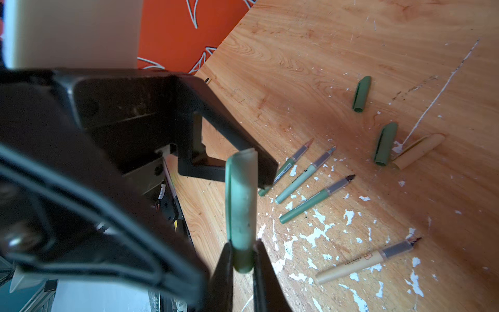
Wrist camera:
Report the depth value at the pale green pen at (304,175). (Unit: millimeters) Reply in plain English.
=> In this image, the depth of the pale green pen at (304,175) is roughly 275 millimeters.
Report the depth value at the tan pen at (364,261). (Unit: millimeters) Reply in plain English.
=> In this image, the depth of the tan pen at (364,261) is roughly 208 millimeters.
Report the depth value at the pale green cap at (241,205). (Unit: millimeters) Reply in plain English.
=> In this image, the depth of the pale green cap at (241,205) is roughly 83 millimeters.
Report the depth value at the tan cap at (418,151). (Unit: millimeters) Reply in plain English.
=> In this image, the depth of the tan cap at (418,151) is roughly 214 millimeters.
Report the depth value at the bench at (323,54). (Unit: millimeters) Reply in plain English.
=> In this image, the depth of the bench at (323,54) is roughly 355 millimeters.
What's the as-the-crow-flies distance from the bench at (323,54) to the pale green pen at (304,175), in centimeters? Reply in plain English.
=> Straight-line distance, the bench at (323,54) to the pale green pen at (304,175): 24 centimeters.
